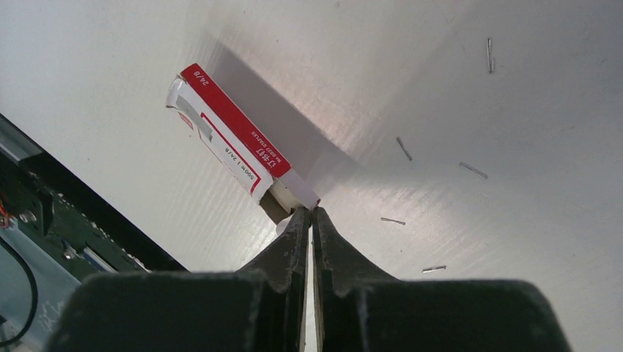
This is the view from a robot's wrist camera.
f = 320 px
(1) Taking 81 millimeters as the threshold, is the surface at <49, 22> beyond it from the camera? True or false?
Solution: true
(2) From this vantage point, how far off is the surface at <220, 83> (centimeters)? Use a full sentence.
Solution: The z-distance from the camera to the surface at <220, 83> is 16.6 centimeters.
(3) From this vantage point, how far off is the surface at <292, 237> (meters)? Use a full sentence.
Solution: From the lens, the surface at <292, 237> is about 0.102 meters away.
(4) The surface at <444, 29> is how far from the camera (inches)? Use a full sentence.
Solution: From where the picture was taken, the surface at <444, 29> is about 4.5 inches away.
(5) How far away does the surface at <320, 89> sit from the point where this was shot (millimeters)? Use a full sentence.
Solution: The surface at <320, 89> appears at a camera distance of 144 millimeters.
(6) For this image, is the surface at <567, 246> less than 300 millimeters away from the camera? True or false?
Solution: true
